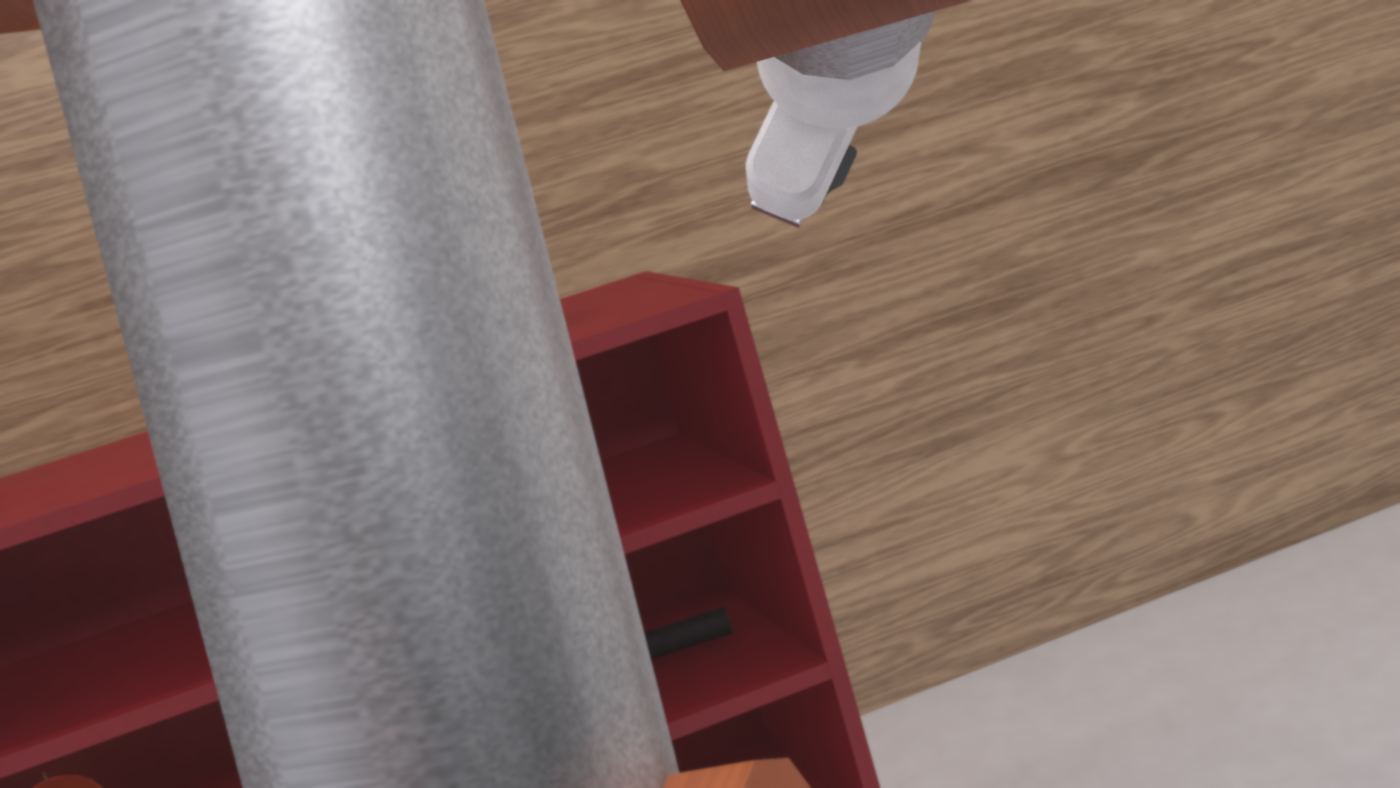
Taking depth into account, the spot at pixel (677,702) and the spot at pixel (581,427) are 1.185 metres apart.
The camera sees the spot at pixel (396,570) at a depth of 0.260 metres.
The camera's distance to the spot at pixel (677,702) comes out to 1.447 metres.
Seen from the camera, of the spot at pixel (1234,241) and the spot at pixel (274,725) the further one is the spot at pixel (1234,241).
